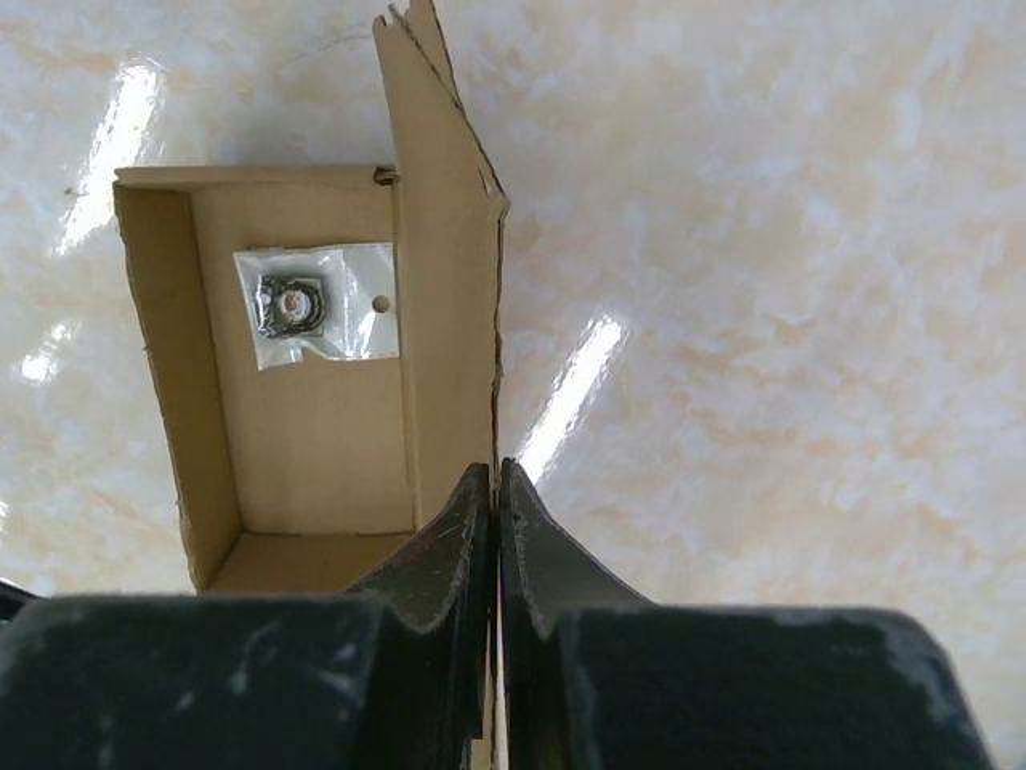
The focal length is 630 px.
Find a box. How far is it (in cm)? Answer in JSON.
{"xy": [311, 464], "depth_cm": 30.5}
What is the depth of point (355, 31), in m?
0.266
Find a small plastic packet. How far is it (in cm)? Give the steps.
Location: (323, 300)
Endpoints: (247, 310), (395, 297)
Apparent span = √((395 − 247)² + (310 − 297)²) = 149 px
Real span ≈ 6.5 cm
Distance from the camera = focal length × real span / apparent span = 630 × 6.5 / 149 = 27.5 cm
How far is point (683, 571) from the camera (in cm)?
34.0
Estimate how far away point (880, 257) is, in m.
0.305
